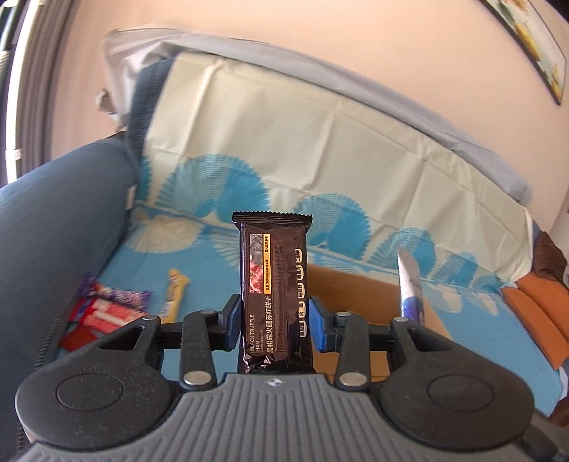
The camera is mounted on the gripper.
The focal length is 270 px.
### Can you estimate how far the surface at (75, 280) is from the surface at (182, 296)?
19.0 centimetres

### I'd like to know the distance between the surface at (351, 390) and the surface at (250, 243).
11.6 centimetres

### How much distance separates the camera from the surface at (280, 293)?
15.0 centimetres

### What distance is the surface at (182, 296) from the camera at?
43.5 centimetres

